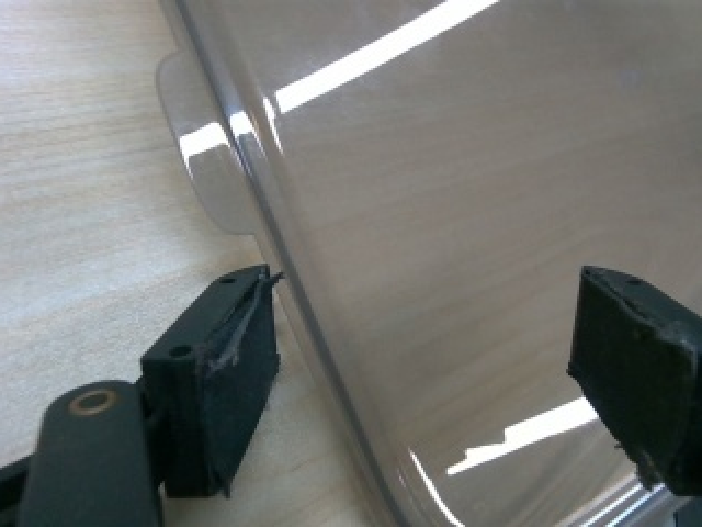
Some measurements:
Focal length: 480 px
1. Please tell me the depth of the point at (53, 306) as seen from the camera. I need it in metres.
0.098 m
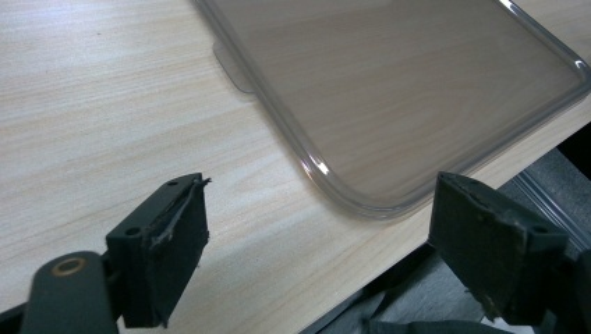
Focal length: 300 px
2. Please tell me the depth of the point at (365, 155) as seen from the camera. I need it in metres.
0.183 m
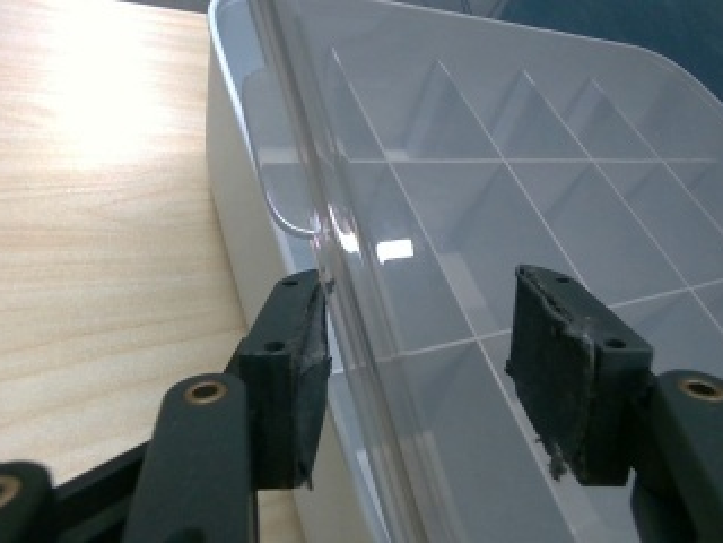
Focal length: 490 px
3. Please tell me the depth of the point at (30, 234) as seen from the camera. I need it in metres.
0.196 m
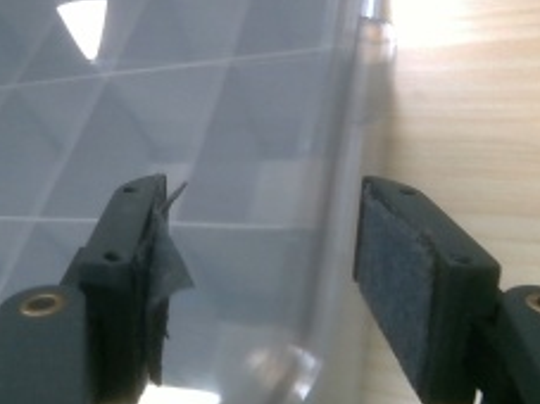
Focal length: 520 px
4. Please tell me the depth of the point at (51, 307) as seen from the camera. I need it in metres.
0.064 m
